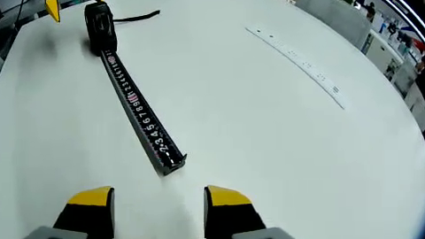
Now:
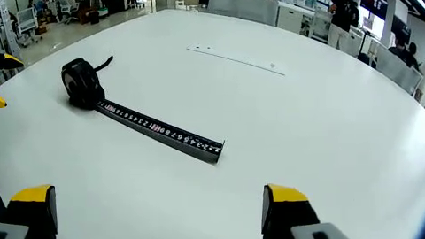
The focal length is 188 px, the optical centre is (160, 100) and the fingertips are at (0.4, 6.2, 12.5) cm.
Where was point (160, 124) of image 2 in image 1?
[139, 95]
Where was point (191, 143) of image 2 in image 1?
[151, 135]
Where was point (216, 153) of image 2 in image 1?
[170, 167]
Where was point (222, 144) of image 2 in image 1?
[183, 158]
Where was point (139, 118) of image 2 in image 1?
[126, 80]
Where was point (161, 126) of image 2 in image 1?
[138, 98]
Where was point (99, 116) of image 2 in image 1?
[100, 64]
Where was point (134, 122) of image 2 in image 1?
[118, 83]
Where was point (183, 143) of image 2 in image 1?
[143, 131]
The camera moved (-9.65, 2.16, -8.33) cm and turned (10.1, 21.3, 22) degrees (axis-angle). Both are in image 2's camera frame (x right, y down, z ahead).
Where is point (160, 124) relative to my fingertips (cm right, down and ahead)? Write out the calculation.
Match in image 1: (139, 95)
Lens distortion: small
With the camera's turn undone = (139, 95) rotated by (-10.1, -21.3, -22) degrees = (69, 153)
Shift in x = 69 - 160 = -91 px
Pixels from centre = 69 - 160 = -91 px
Depth = (focal length × move right - pixels from centre × move ahead) / shift = (188 × (-9.65) - (-91) × (-8.33)) / (-91) = (-1814.2 - 758.03) / (-91) = -2572.23 / (-91) = 28.3 cm
Right of the camera = (x - centre x) × depth / focal length = (160 - 160) × 28.3 / 188 = 0.0 cm
Down from the camera = (y - centre y) × depth / focal length = (124 - 100) × 28.3 / 188 = 3.6 cm
Offset = (right, down, depth) - fingertips = (0.0, 3.6, 28.3) - (0.4, 6.2, 12.5) = (-0.4, -2.6, 15.8) cm
Is that point where the fingertips would close? no
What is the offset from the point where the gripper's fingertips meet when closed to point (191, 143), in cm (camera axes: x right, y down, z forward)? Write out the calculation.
Match in image 1: (151, 135)
Lens distortion: small
With the camera's turn undone = (151, 135) rotated by (-10.1, -21.3, -22) degrees = (99, 190)
Shift in x = 99 - 191 = -92 px
Pixels from centre = 99 - 160 = -61 px
Depth = (focal length × move right - pixels from centre × move ahead) / shift = (188 × (-9.65) - (-61) × (-8.33)) / (-92) = (-1814.2 - 508.13) / (-92) = -2322.33 / (-92) = 25.2 cm
Right of the camera ≈ 4.3 cm
Down from the camera ≈ 6.0 cm
Offset = (right, down, depth) - fingertips = (4.3, 6.0, 25.2) - (0.4, 6.2, 12.5) = (3.9, -0.2, 12.7) cm
Is that point where the fingertips would close? no
